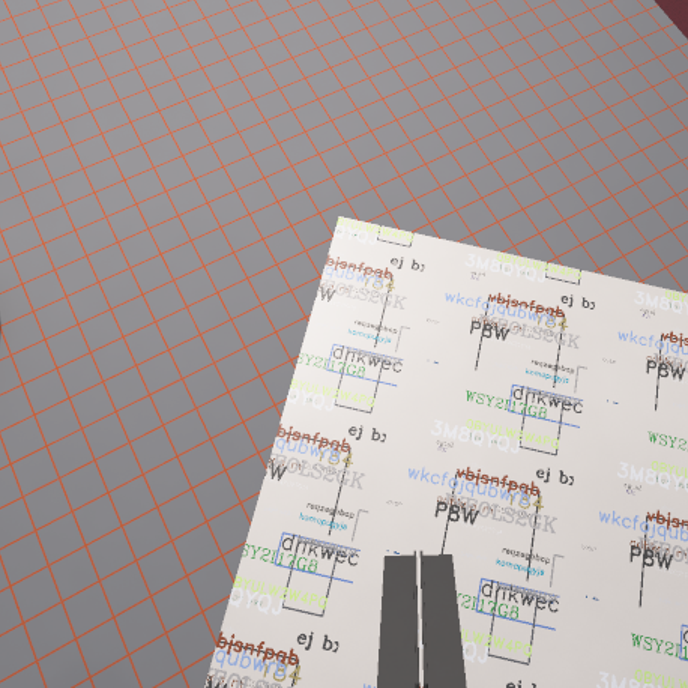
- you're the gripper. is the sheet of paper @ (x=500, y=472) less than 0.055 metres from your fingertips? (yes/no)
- No.
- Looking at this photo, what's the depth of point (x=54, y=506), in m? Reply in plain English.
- About 0.261 metres from the camera.
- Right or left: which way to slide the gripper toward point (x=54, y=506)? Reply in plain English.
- From what I can see, left.
